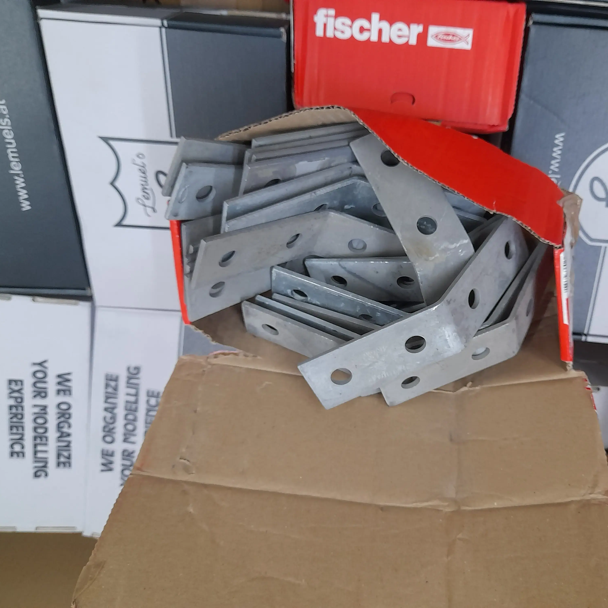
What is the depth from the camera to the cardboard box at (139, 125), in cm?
61.6
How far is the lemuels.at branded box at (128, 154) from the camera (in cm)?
61.6
